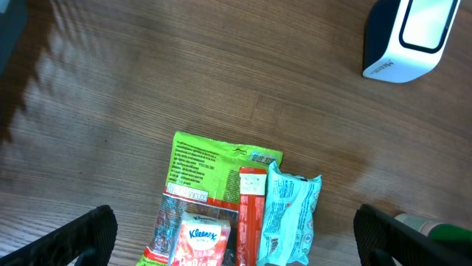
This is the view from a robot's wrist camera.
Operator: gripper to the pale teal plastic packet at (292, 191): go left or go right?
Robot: Right.
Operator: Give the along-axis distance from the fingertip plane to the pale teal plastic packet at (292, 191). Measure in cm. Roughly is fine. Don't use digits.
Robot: Sixteen centimetres.
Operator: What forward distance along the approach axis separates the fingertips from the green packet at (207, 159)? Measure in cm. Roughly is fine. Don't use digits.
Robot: Seventeen centimetres.
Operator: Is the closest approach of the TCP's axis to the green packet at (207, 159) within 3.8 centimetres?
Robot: No.
